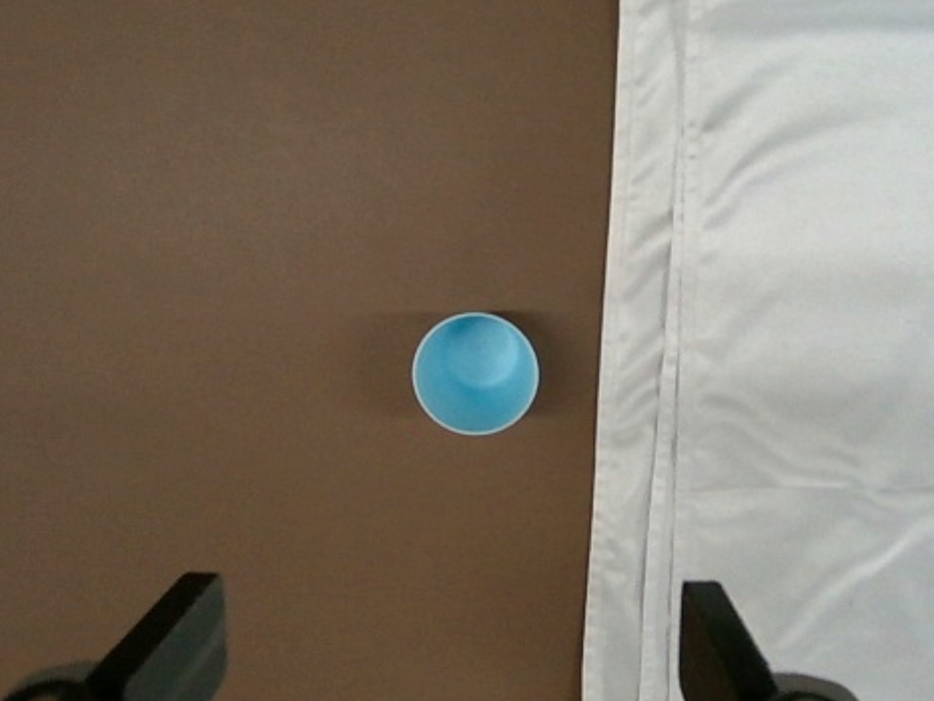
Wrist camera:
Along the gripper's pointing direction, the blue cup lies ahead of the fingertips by 0.389 m.
